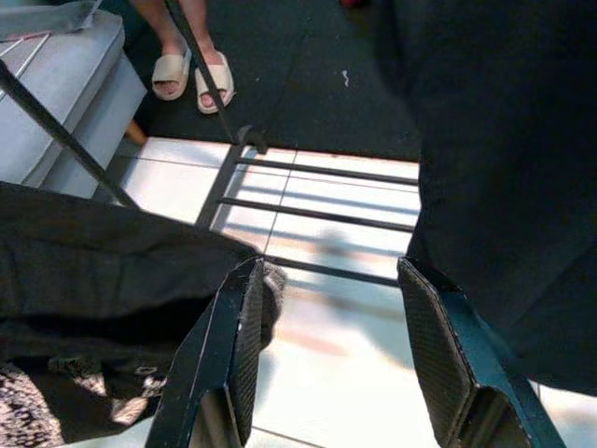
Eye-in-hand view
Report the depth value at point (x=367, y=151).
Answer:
0.909 m.
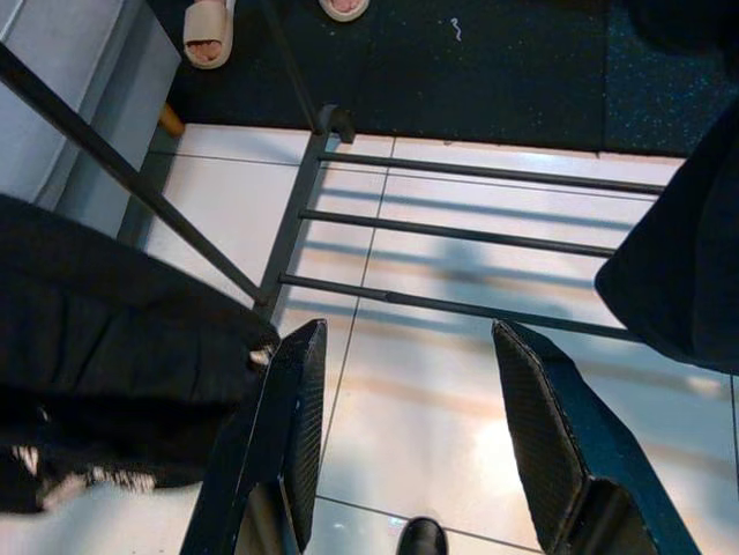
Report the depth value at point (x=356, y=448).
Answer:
0.650 m.
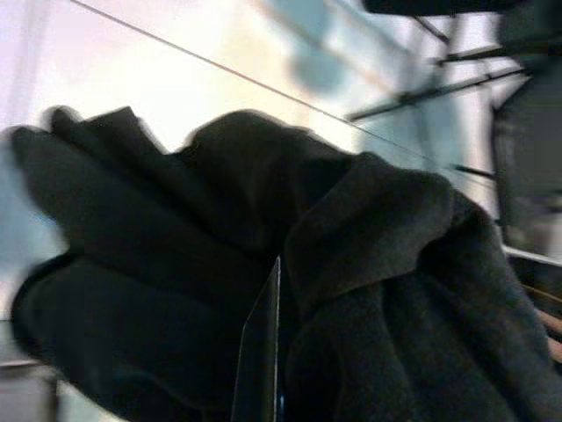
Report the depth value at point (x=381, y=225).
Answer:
0.070 m.
